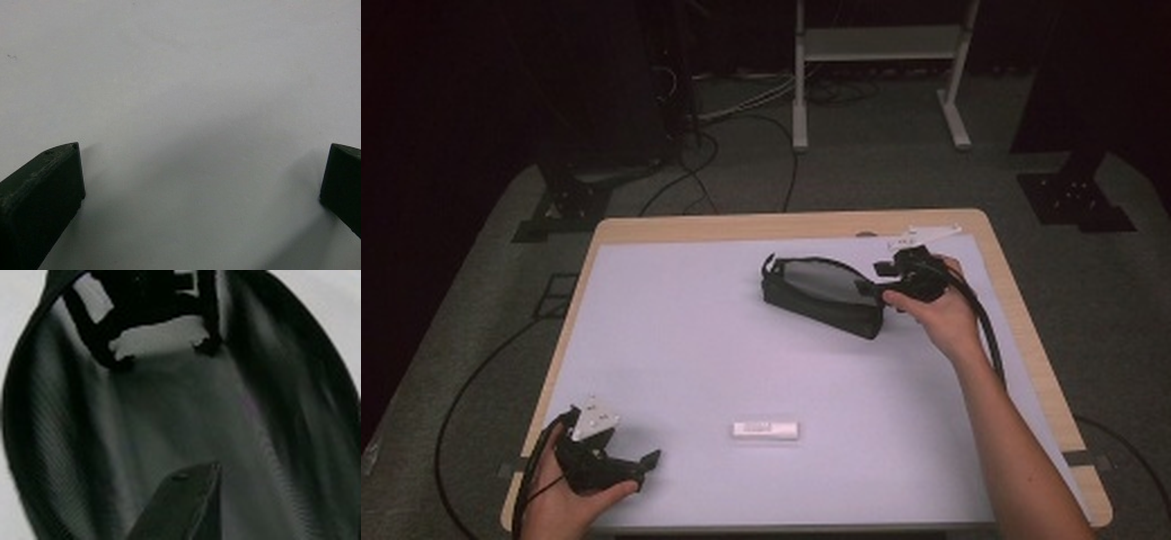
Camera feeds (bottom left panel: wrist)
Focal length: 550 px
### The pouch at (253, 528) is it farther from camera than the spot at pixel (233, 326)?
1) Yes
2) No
2) No

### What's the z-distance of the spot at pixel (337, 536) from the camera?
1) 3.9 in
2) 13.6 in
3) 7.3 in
3) 7.3 in

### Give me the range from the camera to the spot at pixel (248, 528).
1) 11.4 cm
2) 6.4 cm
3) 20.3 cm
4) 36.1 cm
3) 20.3 cm

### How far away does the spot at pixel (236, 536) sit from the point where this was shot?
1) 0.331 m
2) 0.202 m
2) 0.202 m

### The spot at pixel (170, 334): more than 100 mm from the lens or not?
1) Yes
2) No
1) Yes

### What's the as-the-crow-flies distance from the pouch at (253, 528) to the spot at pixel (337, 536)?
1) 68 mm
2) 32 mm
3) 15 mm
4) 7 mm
2) 32 mm

